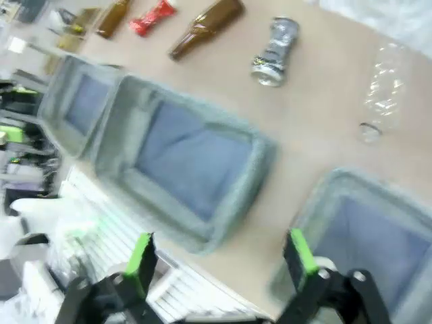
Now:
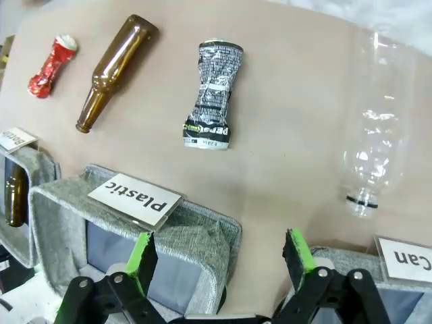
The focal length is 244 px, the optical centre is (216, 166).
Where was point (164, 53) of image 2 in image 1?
[246, 24]
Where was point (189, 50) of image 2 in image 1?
[264, 25]
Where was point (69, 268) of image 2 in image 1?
[115, 168]
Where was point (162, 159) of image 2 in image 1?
[229, 88]
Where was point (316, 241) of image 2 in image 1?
[333, 166]
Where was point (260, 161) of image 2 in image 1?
[300, 99]
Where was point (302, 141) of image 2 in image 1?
[331, 91]
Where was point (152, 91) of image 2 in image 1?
[233, 45]
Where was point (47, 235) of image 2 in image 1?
[114, 124]
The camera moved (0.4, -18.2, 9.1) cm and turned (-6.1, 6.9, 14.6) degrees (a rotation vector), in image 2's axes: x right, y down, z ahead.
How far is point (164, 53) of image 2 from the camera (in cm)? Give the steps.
Match in image 1: (246, 24)
Lens distortion: too large to triangulate
Depth by eye: about 33.1 cm
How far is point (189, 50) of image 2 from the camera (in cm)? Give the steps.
Match in image 1: (264, 25)
Lens distortion: too large to triangulate
Depth by eye: about 32.1 cm
